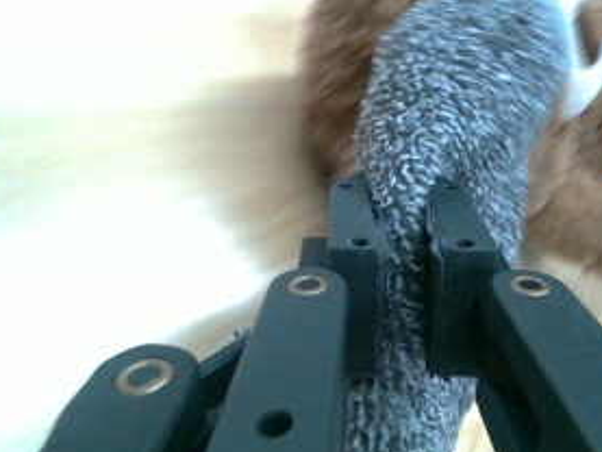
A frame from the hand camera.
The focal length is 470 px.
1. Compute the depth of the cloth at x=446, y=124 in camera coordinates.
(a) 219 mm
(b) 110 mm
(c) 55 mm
(b) 110 mm
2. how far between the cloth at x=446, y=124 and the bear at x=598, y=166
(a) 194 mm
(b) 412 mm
(a) 194 mm
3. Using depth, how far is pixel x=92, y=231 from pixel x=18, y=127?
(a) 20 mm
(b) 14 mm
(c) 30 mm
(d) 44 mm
(d) 44 mm
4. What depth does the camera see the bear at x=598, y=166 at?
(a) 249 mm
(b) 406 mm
(a) 249 mm
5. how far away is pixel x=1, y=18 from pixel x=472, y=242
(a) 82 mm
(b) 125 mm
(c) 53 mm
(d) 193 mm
(d) 193 mm
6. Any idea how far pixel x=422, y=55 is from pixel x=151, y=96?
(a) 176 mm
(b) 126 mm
(b) 126 mm
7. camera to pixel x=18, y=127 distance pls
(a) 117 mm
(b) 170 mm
(b) 170 mm
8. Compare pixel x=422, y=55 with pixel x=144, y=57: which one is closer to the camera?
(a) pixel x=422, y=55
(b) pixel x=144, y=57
(a) pixel x=422, y=55
